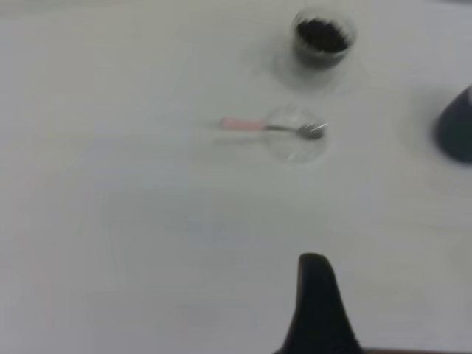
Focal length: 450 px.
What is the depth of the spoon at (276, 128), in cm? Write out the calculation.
Actual size ~ 13.9 cm
Edge pixels: (221, 125), (325, 131)
Apparent size = sqrt((325 - 221)**2 + (131 - 125)**2) = 104 px
Distance from the camera = focal length * actual size / apparent size = 450 * 13.9 / 104 = 60.1 cm
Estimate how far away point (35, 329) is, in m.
0.454
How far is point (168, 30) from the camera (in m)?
0.660
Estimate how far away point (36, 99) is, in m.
0.579
